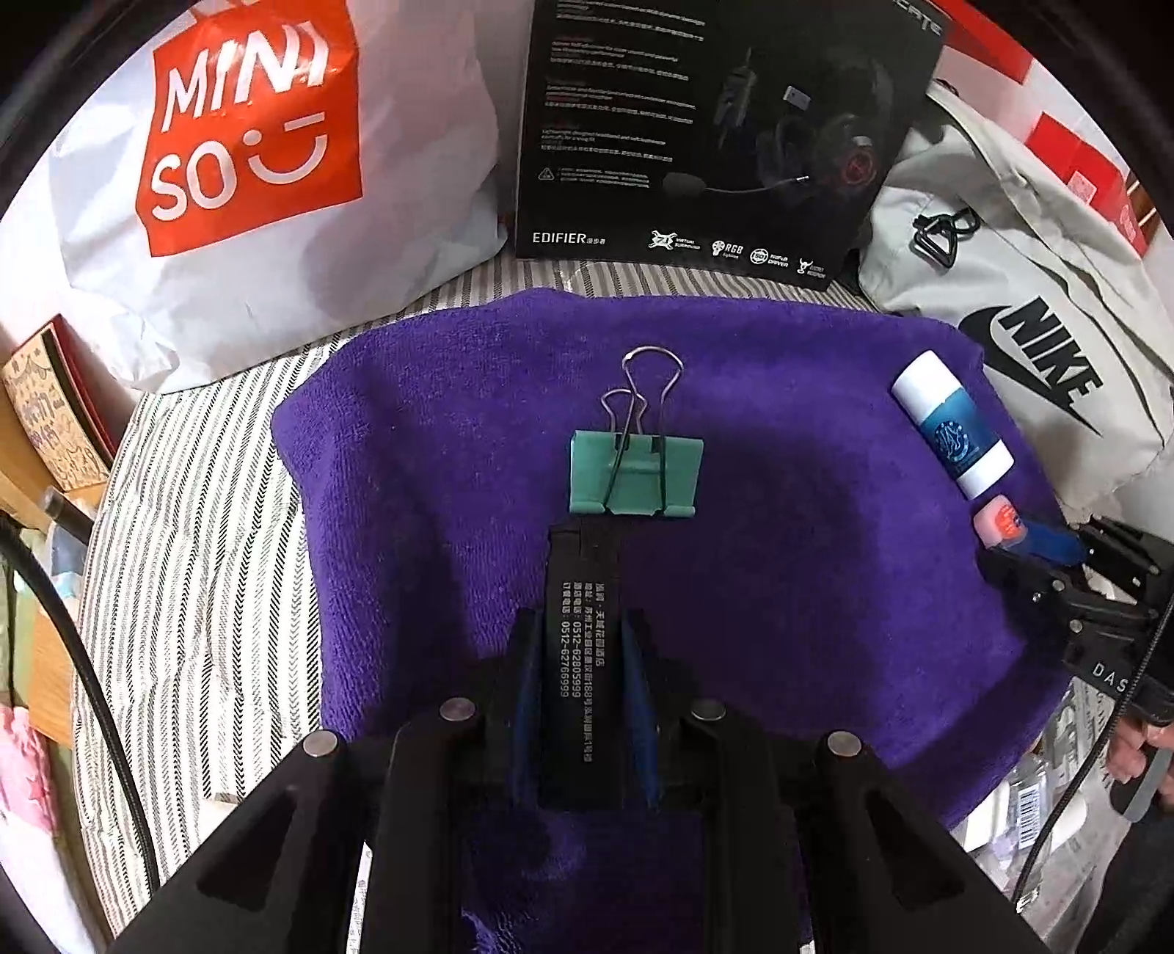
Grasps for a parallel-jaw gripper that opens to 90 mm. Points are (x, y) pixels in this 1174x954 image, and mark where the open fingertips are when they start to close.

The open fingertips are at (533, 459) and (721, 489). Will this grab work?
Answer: Yes

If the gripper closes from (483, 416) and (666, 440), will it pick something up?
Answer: No

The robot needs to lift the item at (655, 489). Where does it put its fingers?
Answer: [[518, 480], [730, 487]]

